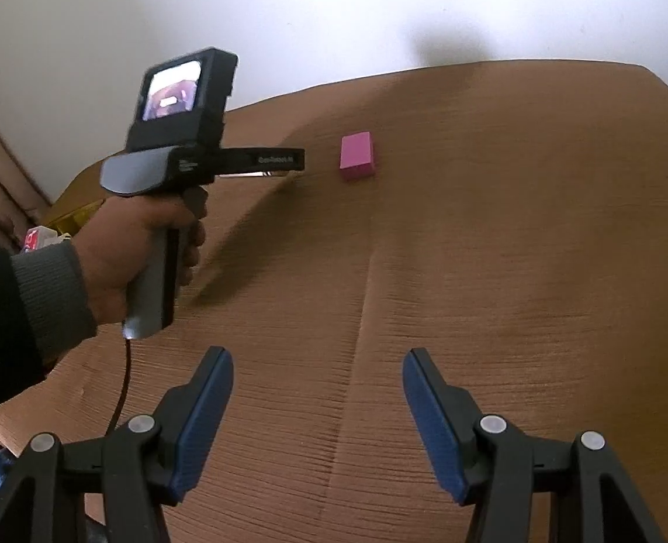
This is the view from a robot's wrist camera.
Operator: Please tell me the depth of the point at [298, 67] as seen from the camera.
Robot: 496 millimeters.
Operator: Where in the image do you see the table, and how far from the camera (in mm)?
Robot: [557, 290], 195 millimeters
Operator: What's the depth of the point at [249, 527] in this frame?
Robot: 160 millimeters.
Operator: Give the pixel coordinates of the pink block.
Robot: [357, 155]
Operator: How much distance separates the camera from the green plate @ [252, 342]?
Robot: I can't see the green plate here.
